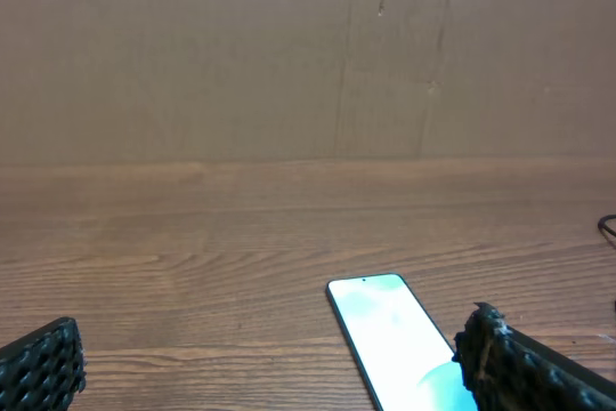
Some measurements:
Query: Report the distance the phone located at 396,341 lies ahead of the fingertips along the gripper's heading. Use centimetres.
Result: Approx. 13.9 cm.
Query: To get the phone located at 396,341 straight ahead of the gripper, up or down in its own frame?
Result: Shift down.
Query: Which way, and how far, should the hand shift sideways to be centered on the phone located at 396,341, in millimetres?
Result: It comes to 104 mm to the right.
